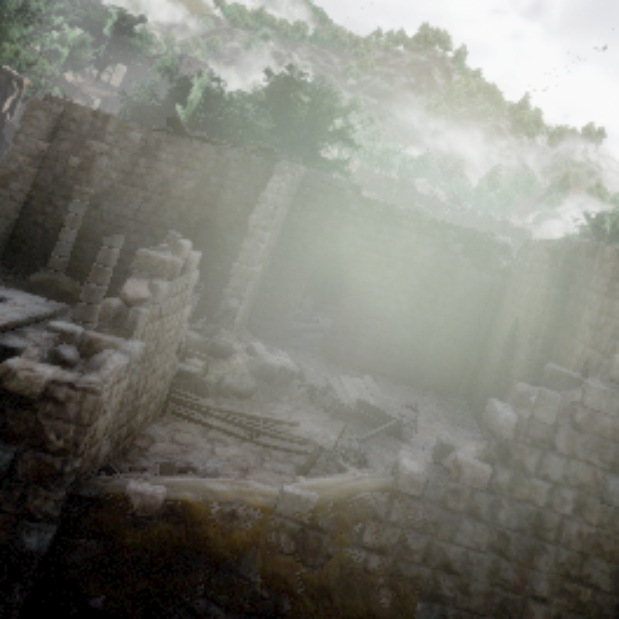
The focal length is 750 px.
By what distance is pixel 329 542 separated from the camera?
39.4ft

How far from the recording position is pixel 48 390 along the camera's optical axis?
11577 mm

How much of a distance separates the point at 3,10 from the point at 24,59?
18.8 feet

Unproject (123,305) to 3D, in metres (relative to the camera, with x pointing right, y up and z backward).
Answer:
(-3.05, 0.21, -14.11)

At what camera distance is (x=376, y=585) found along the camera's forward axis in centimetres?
1199

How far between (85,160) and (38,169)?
5.55 feet

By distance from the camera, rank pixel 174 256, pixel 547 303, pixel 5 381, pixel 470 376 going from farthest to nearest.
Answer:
pixel 470 376
pixel 547 303
pixel 174 256
pixel 5 381

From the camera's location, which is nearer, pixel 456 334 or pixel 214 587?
pixel 214 587

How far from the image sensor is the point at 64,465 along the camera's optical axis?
1169 cm

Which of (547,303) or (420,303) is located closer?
(547,303)

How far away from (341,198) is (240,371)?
9.98 meters

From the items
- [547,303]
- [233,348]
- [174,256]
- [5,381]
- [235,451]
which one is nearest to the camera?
[5,381]

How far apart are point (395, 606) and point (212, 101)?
3813 cm

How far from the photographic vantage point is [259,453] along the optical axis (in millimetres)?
18654

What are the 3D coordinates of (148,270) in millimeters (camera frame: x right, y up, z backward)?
(-2784, 834, -14690)

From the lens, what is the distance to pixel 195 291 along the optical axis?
39.1 m

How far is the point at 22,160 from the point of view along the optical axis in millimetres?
31286

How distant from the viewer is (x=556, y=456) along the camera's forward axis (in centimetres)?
1157

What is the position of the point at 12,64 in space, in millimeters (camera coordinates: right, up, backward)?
(-17564, 15095, -47760)

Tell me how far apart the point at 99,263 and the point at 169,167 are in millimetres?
10561

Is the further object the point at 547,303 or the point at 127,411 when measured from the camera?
the point at 547,303

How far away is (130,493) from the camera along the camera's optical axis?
39.5 ft

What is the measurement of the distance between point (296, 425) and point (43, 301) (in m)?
10.3
